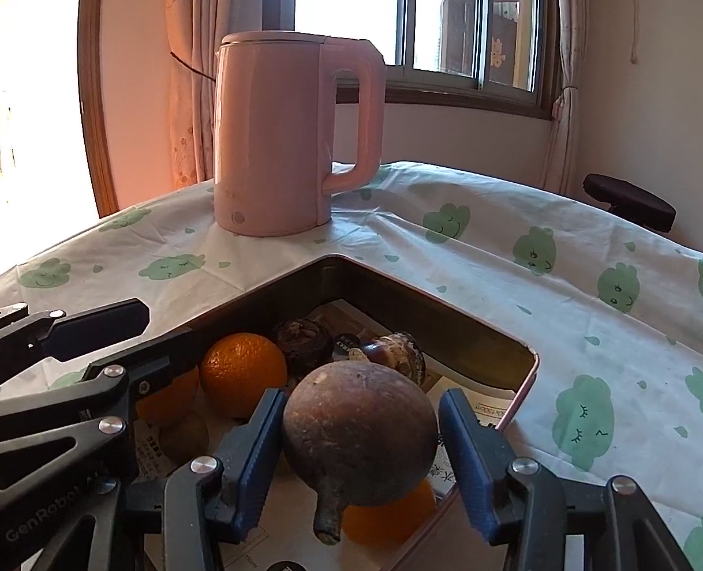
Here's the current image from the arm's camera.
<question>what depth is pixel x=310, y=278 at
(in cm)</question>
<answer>23 centimeters</answer>
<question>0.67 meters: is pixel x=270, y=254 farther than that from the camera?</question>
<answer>no</answer>
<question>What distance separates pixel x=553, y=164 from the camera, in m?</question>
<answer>1.88 meters</answer>
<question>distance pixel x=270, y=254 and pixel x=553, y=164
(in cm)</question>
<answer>218 centimeters</answer>
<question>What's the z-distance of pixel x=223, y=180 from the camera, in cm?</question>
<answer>35 centimeters</answer>
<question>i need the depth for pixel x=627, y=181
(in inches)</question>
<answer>65 inches</answer>
